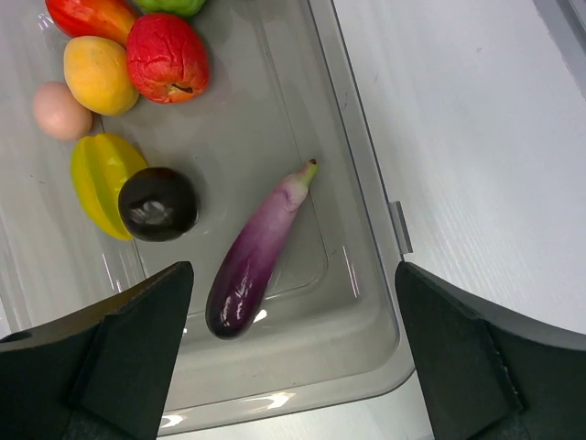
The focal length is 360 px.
Operator: Between the point at [111, 267] and the point at [450, 203], which is nearer the lens?
Robot: the point at [450, 203]
Operator: Camera distance of the point at [347, 267]?
Robot: ~32.4 centimetres
Operator: How far into the scene is the point at [247, 221], counting from the camera?
Robot: ~30.8 centimetres
Operator: Relative to the point at [541, 86], how far back does the point at [31, 168] sit?
Robot: ~8.2 centimetres
Operator: Camera distance of the point at [190, 246]?
Robot: ~34.8 centimetres
